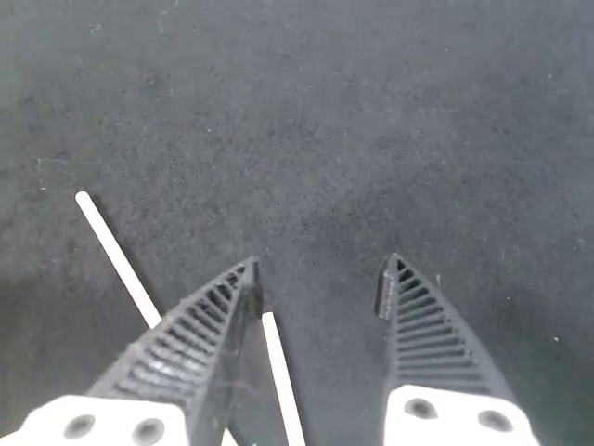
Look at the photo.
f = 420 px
pixel (482, 392) depth (from camera) = 8 cm
pixel (310, 377) depth beyond pixel (459, 406) = 9 cm
pixel (390, 260) camera depth = 13 cm
pixel (273, 135) range from camera = 19 cm
pixel (153, 93) camera depth = 22 cm
pixel (445, 107) depth (from camera) = 18 cm
